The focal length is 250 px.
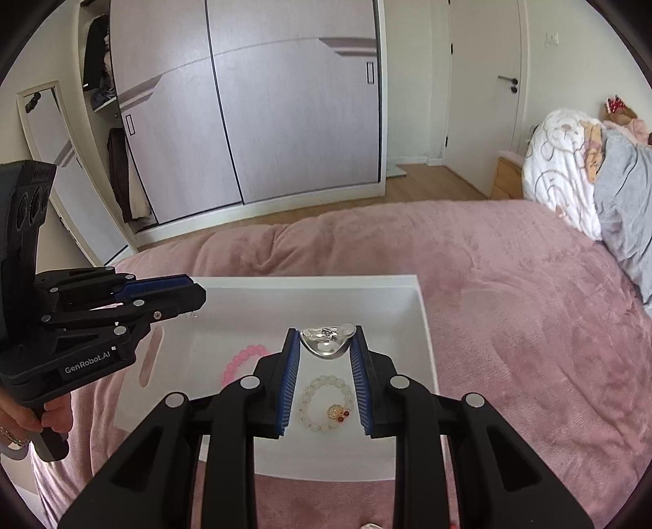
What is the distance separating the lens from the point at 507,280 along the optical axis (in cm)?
36.5

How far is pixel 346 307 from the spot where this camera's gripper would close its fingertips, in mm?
139

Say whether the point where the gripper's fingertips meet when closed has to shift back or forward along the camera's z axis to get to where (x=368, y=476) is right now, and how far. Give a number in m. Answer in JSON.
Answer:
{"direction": "forward", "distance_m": 0.036}

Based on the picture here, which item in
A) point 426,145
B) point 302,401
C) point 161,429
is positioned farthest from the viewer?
point 426,145

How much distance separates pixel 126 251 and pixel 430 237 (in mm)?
1860

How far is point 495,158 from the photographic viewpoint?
1.459 meters

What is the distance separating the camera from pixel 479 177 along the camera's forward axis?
1.729 m

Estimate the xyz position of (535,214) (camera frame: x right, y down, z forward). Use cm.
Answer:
(57.7, -15.7, 49.7)

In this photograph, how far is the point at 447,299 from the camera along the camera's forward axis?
350 mm

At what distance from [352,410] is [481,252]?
0.360 m

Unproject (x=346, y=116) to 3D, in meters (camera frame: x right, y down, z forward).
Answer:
(0.124, -0.932, 1.298)

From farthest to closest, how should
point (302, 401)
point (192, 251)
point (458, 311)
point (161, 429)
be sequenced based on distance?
1. point (192, 251)
2. point (458, 311)
3. point (302, 401)
4. point (161, 429)

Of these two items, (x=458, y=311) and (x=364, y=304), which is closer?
(x=364, y=304)

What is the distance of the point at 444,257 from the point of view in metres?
0.391

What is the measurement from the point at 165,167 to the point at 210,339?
1.490m

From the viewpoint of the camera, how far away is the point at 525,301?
1.091ft

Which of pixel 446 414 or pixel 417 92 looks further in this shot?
pixel 417 92

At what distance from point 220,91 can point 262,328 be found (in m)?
1.391

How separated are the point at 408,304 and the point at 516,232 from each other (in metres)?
0.412

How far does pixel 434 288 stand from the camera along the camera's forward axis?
360 millimetres

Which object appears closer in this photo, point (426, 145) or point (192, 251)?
point (192, 251)

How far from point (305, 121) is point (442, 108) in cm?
140.4

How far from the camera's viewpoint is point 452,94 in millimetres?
1591

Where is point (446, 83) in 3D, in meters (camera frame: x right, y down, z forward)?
(1.059, -1.658, 1.554)

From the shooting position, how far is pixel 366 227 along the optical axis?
42.4 cm

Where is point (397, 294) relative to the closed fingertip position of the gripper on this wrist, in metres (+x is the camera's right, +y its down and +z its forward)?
(0.071, -0.014, 0.118)

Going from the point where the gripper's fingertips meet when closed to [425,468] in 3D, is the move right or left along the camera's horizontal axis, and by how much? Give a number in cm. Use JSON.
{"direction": "right", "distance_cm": 2.2}
